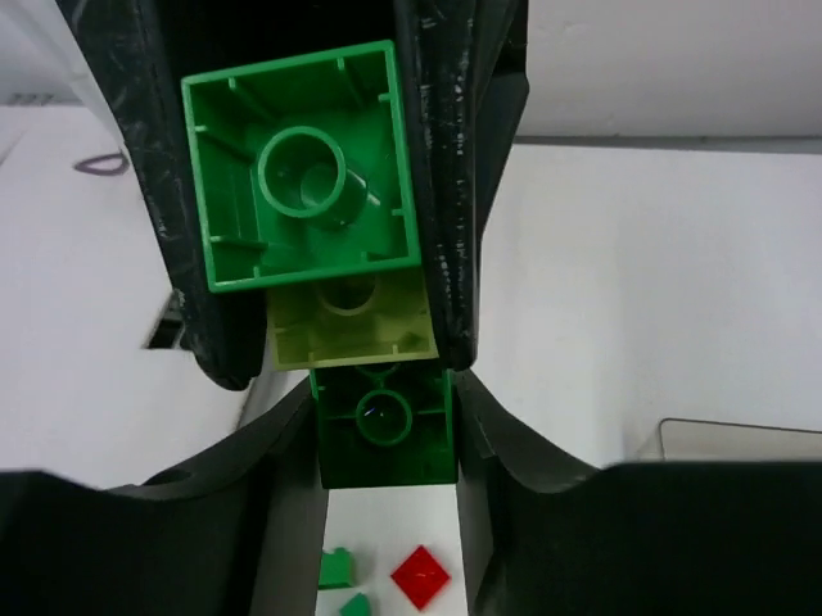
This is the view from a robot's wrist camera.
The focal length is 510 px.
(1) How much jaw opening does the green brick @ (x=298, y=137) require?
Options: 3.2 centimeters | 1.5 centimeters | 0.3 centimeters | 0.7 centimeters
Solution: 3.2 centimeters
(2) If I'm looking through this camera, how far away is the green brick @ (x=298, y=137)?
Options: 3.7 centimeters | 7.9 centimeters
Solution: 7.9 centimeters
(3) Distance of the green lego @ (x=338, y=564) from the lens?
Options: 18.9 centimeters | 35.4 centimeters
Solution: 35.4 centimeters
